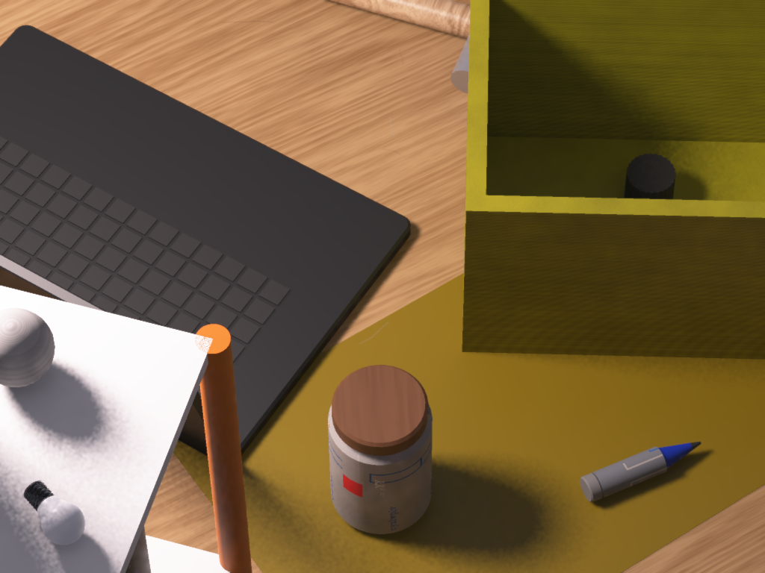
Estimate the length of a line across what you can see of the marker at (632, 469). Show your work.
Actual span ~ 9.0 cm
Endpoints: (582, 491), (700, 442)
Span in pixels = sqrt((700 - 582)**2 + (491 - 442)**2) = 128 px
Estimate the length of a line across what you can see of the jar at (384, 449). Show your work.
Actual span ~ 6.6 cm
Endpoints: (329, 449), (431, 449)
Span in pixels = 431 - 329 = 102 px
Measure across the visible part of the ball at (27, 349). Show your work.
Actual span ~ 3.8 cm
Endpoints: (27, 310), (27, 385)
Span in pixels = 385 - 310 = 75 px
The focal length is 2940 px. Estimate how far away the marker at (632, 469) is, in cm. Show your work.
Distance from the camera = focal length * actual span / span in pixels = 2940 * 9.0 / 128 = 206.7 cm
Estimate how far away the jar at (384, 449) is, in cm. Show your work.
Distance from the camera = focal length * actual span / span in pixels = 2940 * 6.6 / 102 = 190.2 cm
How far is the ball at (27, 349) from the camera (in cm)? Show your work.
Distance from the camera = focal length * actual span / span in pixels = 2940 * 3.8 / 75 = 149.0 cm
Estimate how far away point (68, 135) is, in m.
2.15
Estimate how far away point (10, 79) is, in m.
2.18
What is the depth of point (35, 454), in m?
1.46
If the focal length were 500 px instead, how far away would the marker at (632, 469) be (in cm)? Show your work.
Distance from the camera = focal length * actual span / span in pixels = 500 * 9.0 / 128 = 35.2 cm
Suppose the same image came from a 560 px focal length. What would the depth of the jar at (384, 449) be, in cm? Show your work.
Distance from the camera = focal length * actual span / span in pixels = 560 * 6.6 / 102 = 36.2 cm
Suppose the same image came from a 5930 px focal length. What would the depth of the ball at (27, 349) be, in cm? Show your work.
Distance from the camera = focal length * actual span / span in pixels = 5930 * 3.8 / 75 = 300.5 cm
